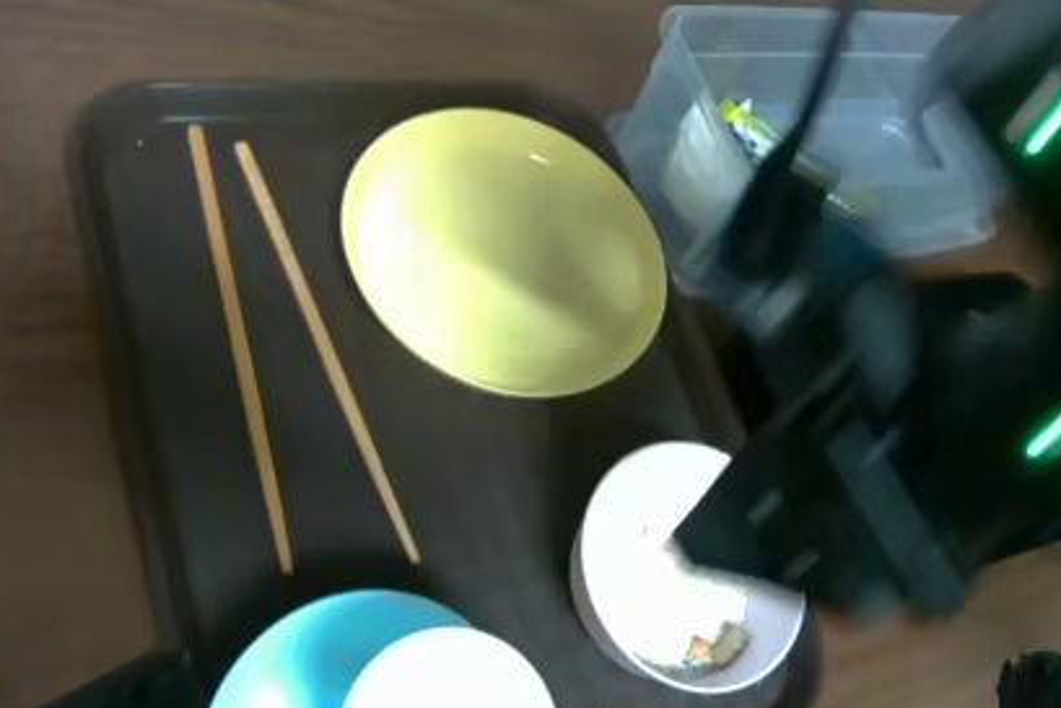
The round yellow plate near [501, 245] has a depth from the camera of 18.9 in.
Side to side, the width of the round yellow plate near [501, 245] is about 7.3 in.
The distance from the thin wooden chopstick near [195, 130] to the round yellow plate near [501, 245] is 6.6 in.
